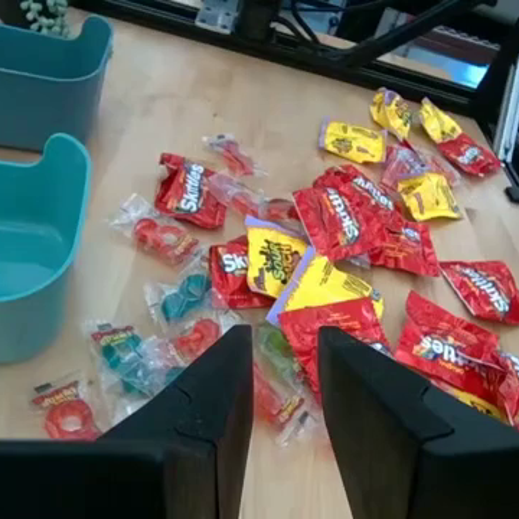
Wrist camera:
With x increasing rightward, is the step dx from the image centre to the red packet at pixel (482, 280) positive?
yes
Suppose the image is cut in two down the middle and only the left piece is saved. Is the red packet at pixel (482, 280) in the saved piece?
no
